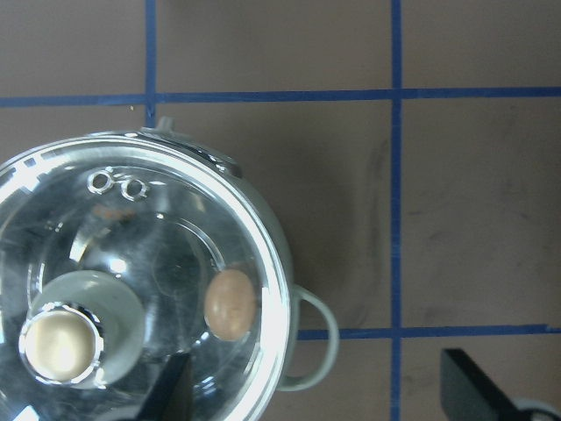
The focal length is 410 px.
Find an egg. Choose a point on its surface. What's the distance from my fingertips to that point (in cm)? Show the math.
Where the fingertips would meet: at (313, 360), depth: about 16.0 cm
Egg: at (230, 303), depth: about 28.7 cm
Forward = object depth - fingertip depth = 28.7 - 16.0 = 12.7 cm
Right of the fingertips: about -5.0 cm
Down from the fingertips: about 0.8 cm
Distance = sqrt(forward^2 + right^2 + down^2) = sqrt(12.7^2 + (-5.0)^2 + 0.8^2) = 13.7 cm
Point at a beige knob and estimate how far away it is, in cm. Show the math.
Pixel: (59, 341)
Edges: (23, 338), (95, 352)
Size in pixels = sqrt((95 - 23)^2 + (352 - 338)^2) = 73 px
Physical size: about 4.1 cm
Depth = focal length * physical size / size in pixels = 410 * 4.1 / 73 = 23.0 cm
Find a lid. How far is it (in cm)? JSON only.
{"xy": [138, 258], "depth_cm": 32.2}
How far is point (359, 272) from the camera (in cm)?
39.3
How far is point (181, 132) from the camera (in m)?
0.392
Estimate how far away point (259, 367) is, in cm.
27.5
